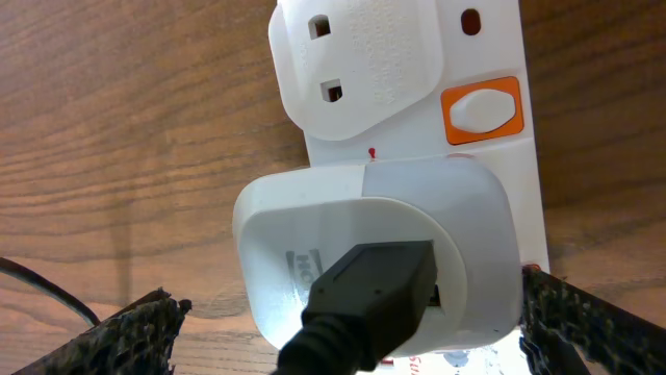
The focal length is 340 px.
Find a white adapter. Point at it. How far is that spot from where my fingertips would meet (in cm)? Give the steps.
Where the fingertips would meet: pixel (329, 310), depth ≈ 9.5 cm
White adapter: pixel (401, 72), depth ≈ 9.0 cm
Ahead = object depth - fingertip depth = 9.0 - 9.5 = -0.5 cm
Right of the fingertips ≈ 1.9 cm
Down from the fingertips ≈ -6.5 cm
Distance = sqrt(ahead^2 + right^2 + down^2) = sqrt((-0.5)^2 + 1.9^2 + (-6.5)^2) = 6.8 cm
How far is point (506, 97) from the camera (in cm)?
8.9
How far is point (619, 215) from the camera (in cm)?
10.6
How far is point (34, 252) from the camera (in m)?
0.208
